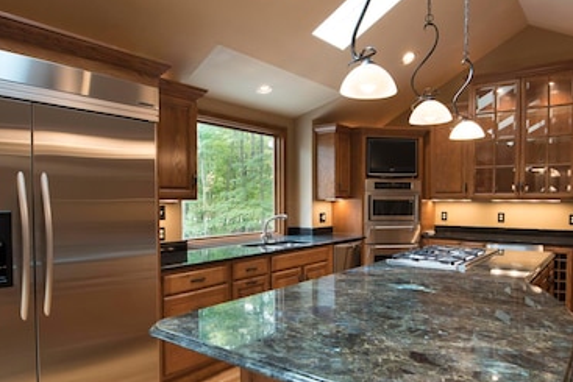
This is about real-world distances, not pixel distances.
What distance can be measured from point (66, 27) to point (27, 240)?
4.45ft

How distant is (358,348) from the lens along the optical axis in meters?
1.19

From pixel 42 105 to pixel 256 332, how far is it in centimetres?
168

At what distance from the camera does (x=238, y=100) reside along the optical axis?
4392mm

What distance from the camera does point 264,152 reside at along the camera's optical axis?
490 centimetres

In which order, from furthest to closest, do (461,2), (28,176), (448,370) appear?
(461,2), (28,176), (448,370)

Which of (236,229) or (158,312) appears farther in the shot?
(236,229)

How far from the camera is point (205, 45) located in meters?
3.38

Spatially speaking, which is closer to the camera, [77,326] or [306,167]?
[77,326]

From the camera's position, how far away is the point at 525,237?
459 centimetres

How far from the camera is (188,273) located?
305 cm

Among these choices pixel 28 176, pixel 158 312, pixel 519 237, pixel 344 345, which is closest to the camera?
pixel 344 345

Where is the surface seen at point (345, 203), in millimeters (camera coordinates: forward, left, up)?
(5219, -755, -163)

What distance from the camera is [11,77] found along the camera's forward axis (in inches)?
87.8

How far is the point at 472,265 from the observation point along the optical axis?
245 cm

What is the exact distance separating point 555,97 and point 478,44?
109 cm

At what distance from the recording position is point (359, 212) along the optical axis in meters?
5.04

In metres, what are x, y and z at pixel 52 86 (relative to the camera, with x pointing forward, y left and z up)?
(2.35, 1.12, 0.50)

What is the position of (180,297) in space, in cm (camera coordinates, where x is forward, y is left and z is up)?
(299, 69, -72)

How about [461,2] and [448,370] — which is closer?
[448,370]

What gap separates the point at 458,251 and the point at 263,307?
5.72 ft

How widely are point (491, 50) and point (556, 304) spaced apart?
14.2 ft

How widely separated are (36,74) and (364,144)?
11.2 ft
